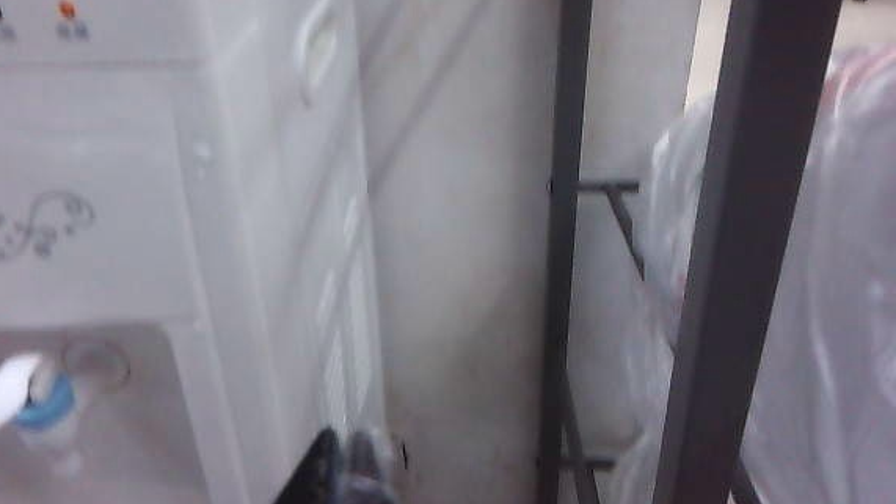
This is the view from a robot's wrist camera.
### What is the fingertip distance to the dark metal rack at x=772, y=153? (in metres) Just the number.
0.145

